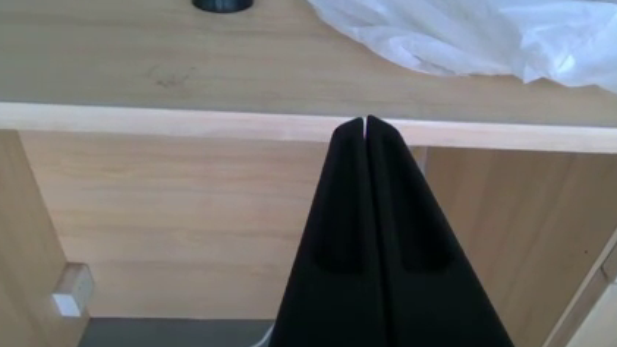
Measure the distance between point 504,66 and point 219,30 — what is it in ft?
0.673

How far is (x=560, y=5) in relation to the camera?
22.3 centimetres

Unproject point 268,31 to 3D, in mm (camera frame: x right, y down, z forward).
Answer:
(-30, -107, 358)

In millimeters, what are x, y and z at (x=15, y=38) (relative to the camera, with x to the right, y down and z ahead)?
(-202, -93, 332)

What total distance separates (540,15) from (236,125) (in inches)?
6.59

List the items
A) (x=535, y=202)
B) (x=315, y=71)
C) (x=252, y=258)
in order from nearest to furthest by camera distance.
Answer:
(x=315, y=71) < (x=535, y=202) < (x=252, y=258)

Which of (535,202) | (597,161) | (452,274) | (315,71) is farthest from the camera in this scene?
(535,202)

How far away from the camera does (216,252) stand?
1.045 metres

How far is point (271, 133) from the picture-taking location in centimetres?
27.0

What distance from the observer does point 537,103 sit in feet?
0.923

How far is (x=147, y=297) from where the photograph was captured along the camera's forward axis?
1.149 meters

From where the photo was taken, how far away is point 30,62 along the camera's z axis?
306mm

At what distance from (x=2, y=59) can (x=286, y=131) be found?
193mm

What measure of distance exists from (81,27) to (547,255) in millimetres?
442

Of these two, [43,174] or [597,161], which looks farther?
[43,174]

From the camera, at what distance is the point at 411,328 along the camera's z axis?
6.6 centimetres

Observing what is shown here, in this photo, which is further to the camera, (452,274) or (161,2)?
(161,2)

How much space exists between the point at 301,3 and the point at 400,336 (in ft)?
1.236

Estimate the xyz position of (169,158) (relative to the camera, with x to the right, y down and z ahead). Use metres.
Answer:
(-0.256, -0.027, 0.887)

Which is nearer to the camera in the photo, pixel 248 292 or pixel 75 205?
pixel 75 205

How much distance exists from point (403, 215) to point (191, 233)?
0.969 m

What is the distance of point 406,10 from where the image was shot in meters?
0.304

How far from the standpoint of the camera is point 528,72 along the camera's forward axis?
0.829 feet
